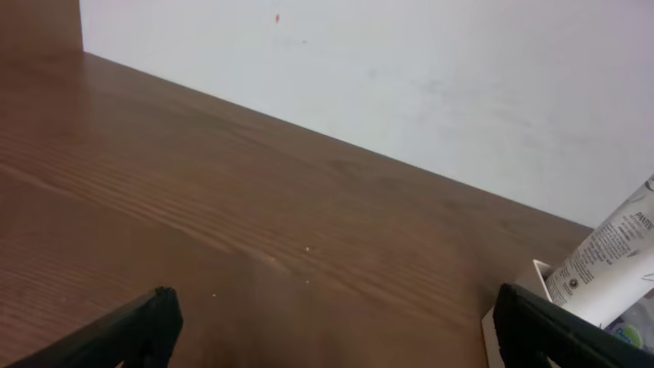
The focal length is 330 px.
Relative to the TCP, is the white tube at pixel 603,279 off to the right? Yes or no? yes
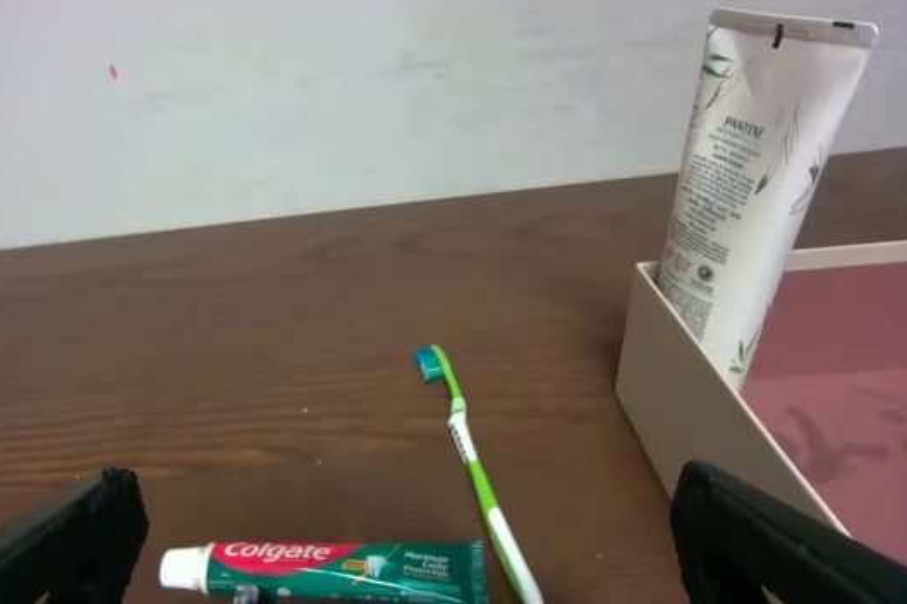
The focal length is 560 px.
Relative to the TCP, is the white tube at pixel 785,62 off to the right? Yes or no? yes
